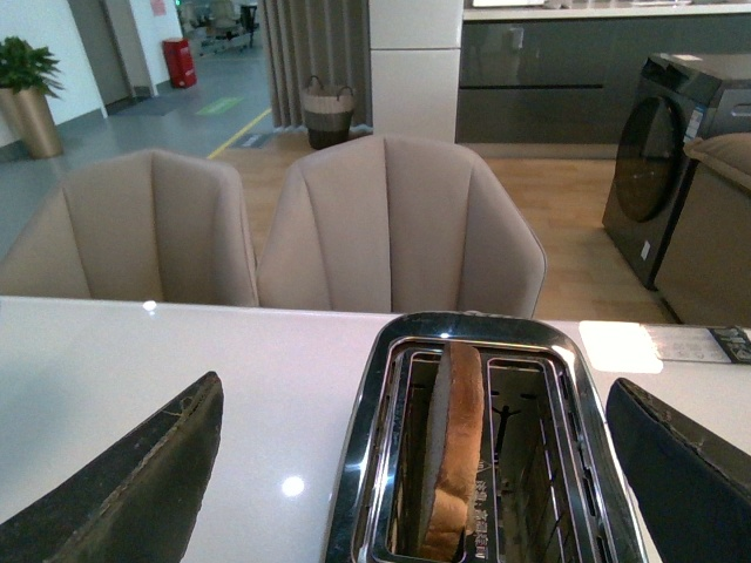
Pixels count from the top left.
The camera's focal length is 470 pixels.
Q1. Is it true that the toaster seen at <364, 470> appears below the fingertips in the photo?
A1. Yes

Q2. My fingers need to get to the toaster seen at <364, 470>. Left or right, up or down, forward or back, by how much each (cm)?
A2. Left: 1 cm, down: 15 cm and forward: 9 cm

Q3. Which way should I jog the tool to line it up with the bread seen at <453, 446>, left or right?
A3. Right

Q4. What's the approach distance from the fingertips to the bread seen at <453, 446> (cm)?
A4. Roughly 8 cm

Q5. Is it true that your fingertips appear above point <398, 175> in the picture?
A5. No

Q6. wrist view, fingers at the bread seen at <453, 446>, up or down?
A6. Down

